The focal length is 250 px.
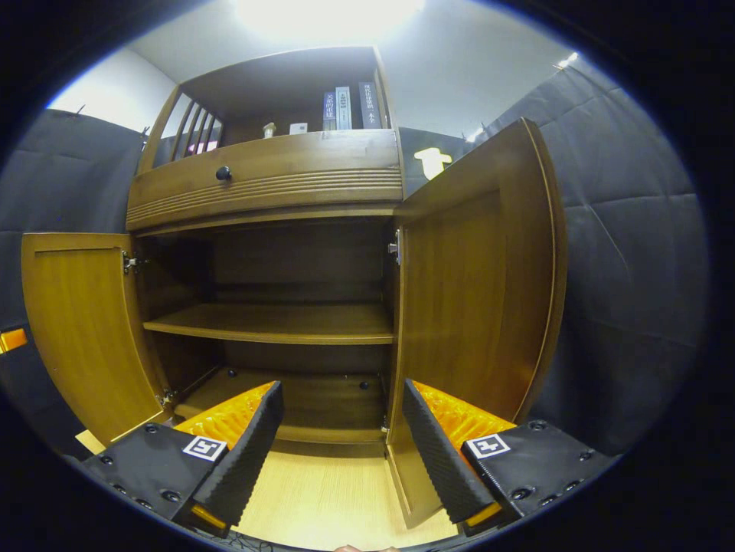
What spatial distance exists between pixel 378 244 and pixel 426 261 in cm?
43.5

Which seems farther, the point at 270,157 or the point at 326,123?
the point at 326,123

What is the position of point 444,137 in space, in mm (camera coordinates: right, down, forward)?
(487, -939, 1211)

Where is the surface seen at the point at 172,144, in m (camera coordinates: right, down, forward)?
(-0.543, -0.443, 0.436)

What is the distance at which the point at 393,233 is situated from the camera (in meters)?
0.37

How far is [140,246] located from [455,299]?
57.7 cm

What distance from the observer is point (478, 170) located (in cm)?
12.6

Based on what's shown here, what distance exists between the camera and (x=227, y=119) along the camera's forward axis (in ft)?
1.90

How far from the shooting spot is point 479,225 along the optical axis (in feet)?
0.46

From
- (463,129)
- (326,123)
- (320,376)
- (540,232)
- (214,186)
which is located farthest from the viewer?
(463,129)

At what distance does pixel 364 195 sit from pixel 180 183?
1.072ft

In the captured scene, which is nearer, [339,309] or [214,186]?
[214,186]

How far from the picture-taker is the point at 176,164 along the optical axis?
0.31 m

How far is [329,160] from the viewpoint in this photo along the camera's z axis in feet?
1.09

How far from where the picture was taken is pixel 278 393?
12.7 cm

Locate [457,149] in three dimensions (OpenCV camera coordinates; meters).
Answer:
(0.554, -0.849, 1.211)

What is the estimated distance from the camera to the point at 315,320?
0.46 metres

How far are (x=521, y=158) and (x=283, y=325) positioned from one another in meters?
0.44

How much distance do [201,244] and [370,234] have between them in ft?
1.65

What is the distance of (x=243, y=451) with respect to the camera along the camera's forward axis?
61 millimetres

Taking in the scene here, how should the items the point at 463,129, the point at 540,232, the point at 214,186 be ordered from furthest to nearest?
the point at 463,129 → the point at 214,186 → the point at 540,232

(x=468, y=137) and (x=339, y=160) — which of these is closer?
(x=339, y=160)

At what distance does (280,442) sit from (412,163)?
4.597 ft
